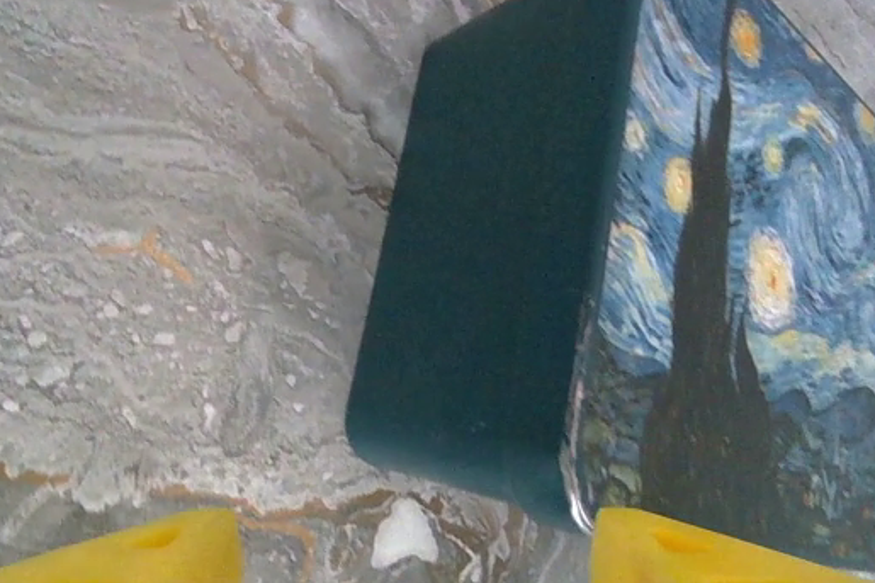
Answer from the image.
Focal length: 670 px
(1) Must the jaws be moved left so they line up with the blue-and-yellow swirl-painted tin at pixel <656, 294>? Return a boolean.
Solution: false
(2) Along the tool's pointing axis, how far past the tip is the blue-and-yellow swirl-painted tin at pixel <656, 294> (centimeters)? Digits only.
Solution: 4.3
